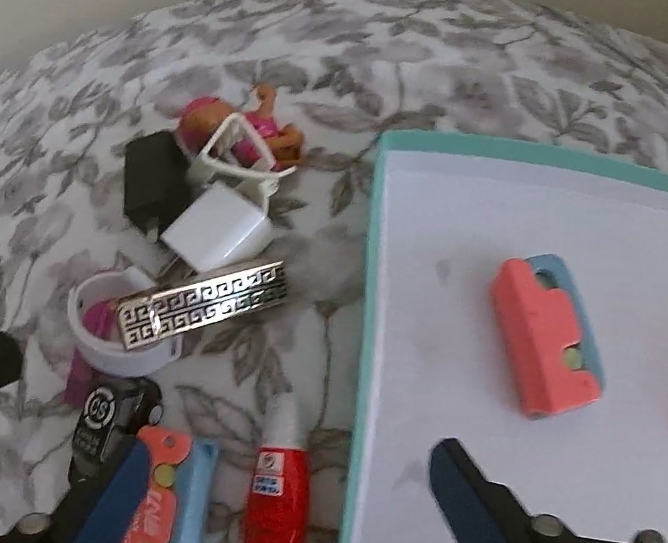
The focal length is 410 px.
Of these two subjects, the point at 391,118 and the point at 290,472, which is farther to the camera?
the point at 391,118

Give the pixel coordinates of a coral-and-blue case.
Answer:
(542, 347)

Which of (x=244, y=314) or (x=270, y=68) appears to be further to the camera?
(x=270, y=68)

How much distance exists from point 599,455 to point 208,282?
19.2 centimetres

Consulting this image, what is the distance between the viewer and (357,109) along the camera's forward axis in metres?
0.25

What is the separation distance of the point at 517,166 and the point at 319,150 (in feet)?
0.37

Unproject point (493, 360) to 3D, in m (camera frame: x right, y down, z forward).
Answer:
(0.071, 0.037, 0.170)

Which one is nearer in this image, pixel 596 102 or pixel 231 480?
pixel 231 480

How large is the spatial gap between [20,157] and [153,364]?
0.29 meters

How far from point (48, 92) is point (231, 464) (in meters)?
0.44

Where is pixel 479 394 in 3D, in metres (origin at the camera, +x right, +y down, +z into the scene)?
(0.064, 0.051, 0.163)

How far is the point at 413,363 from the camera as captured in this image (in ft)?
0.57

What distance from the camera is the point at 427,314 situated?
0.18m

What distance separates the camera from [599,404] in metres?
0.15

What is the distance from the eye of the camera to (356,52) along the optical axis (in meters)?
0.28

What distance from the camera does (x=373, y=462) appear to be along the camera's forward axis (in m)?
0.15

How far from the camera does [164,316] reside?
0.16 meters

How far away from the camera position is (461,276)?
190mm

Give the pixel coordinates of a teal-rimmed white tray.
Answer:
[378,232]
